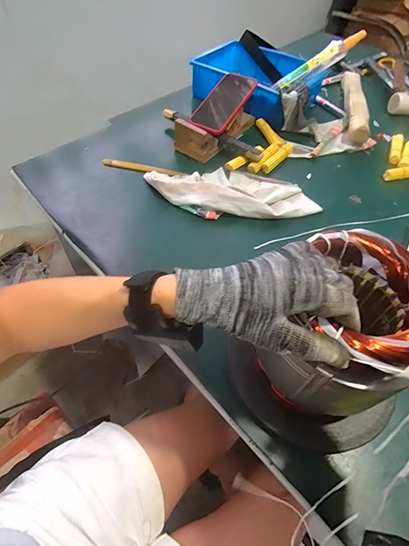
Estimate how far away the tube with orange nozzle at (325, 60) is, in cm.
73.4
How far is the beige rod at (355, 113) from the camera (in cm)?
74.1
